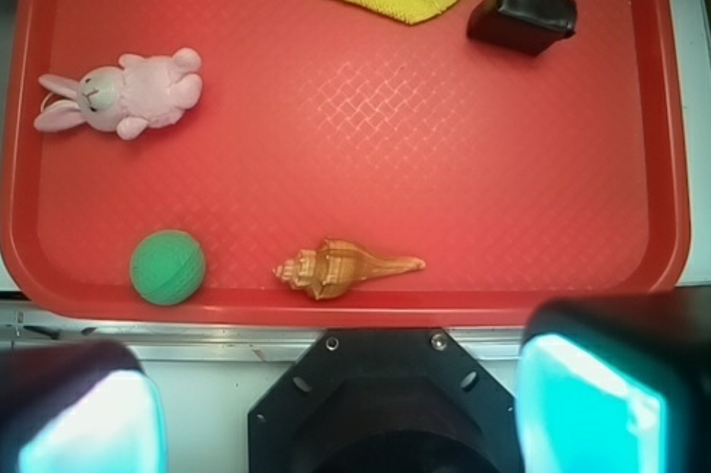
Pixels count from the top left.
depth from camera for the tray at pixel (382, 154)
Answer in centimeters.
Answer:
29 centimeters
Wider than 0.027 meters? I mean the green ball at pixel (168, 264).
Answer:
Yes
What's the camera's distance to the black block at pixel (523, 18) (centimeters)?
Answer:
26 centimeters
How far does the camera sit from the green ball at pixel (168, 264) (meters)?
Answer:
0.25 meters
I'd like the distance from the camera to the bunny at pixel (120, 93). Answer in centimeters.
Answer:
26 centimeters
